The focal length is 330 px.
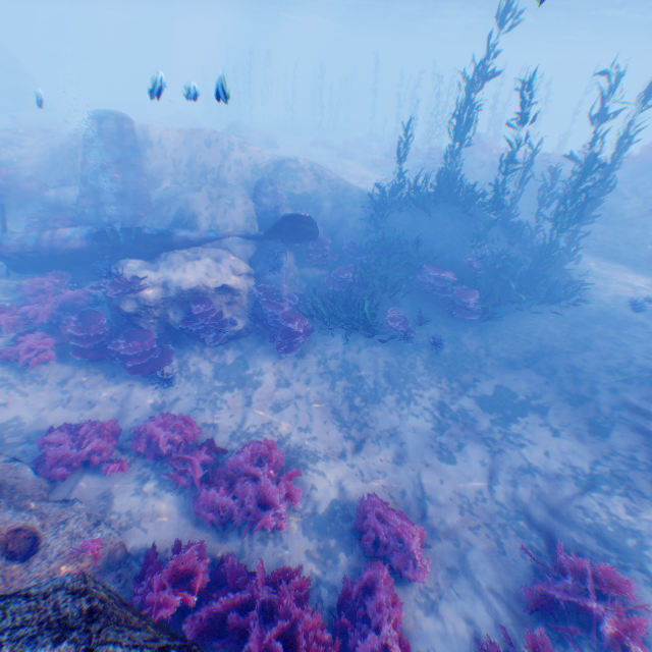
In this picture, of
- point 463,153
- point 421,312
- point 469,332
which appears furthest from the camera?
point 463,153

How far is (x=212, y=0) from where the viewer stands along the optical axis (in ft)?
135

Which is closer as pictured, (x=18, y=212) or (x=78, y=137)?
(x=18, y=212)

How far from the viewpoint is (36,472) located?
6137 mm

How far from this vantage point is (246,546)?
18.7 feet

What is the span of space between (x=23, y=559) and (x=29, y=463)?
219 cm

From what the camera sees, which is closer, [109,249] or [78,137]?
[109,249]

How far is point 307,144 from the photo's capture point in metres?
36.0

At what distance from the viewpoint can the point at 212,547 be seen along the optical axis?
5613 millimetres

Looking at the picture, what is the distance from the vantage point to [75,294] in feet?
34.5

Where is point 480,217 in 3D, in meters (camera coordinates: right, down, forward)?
(6.02, -4.23, 12.71)

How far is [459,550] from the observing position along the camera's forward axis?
5.94m

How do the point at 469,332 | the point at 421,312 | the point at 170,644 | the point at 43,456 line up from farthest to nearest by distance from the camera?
the point at 421,312 > the point at 469,332 > the point at 43,456 > the point at 170,644

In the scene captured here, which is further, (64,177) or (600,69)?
(600,69)

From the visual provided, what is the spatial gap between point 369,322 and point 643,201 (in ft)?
52.8

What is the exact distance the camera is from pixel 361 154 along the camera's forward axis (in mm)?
33531

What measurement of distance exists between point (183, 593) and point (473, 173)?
79.3 feet

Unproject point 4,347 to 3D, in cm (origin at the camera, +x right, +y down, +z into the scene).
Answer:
(-883, 60, 896)

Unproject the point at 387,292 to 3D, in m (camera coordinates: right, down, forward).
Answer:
(2.28, -1.22, 12.04)

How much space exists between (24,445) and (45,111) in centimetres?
4966

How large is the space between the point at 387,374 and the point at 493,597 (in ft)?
17.8

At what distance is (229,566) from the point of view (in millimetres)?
4770

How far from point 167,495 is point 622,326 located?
1334cm
